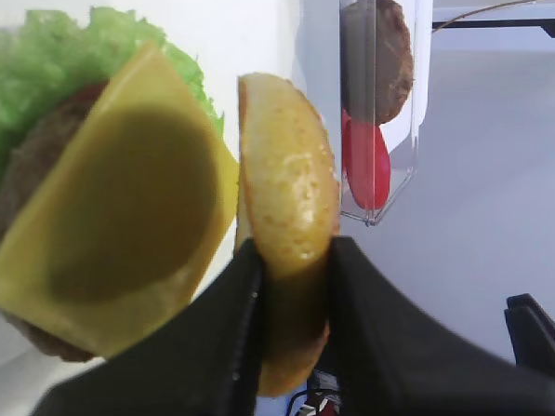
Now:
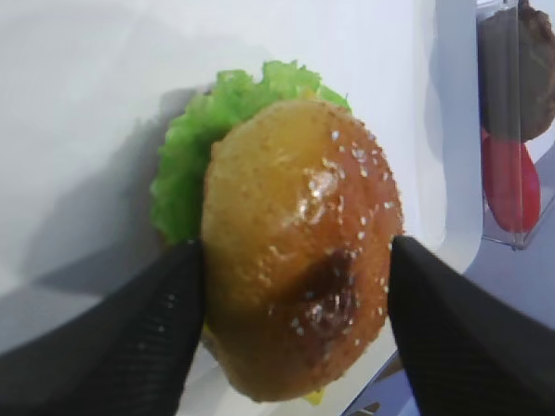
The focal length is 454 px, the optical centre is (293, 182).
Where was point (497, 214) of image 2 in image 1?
[355, 192]
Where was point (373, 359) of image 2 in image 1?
hidden
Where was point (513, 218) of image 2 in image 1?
[367, 196]
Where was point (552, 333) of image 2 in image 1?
on the gripper
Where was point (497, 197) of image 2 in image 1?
[355, 177]
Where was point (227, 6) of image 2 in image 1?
out of view
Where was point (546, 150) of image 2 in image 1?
[401, 140]
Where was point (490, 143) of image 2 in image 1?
[350, 126]
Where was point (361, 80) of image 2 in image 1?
[220, 48]
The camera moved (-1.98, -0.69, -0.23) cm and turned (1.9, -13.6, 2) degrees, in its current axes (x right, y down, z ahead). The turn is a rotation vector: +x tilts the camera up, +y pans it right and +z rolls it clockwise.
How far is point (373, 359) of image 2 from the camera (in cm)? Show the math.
Match in image 1: hidden, so can't triangulate
Depth ≈ 25.8 cm
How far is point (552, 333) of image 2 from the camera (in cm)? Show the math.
Match in image 1: it moves with the camera, so can't triangulate
Depth ≈ 7.3 cm
